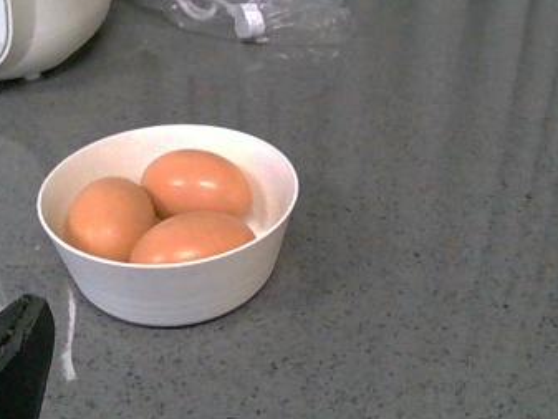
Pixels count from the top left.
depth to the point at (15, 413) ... 9.0cm
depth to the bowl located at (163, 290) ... 26.2cm
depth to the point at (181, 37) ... 60.3cm
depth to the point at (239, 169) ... 32.9cm
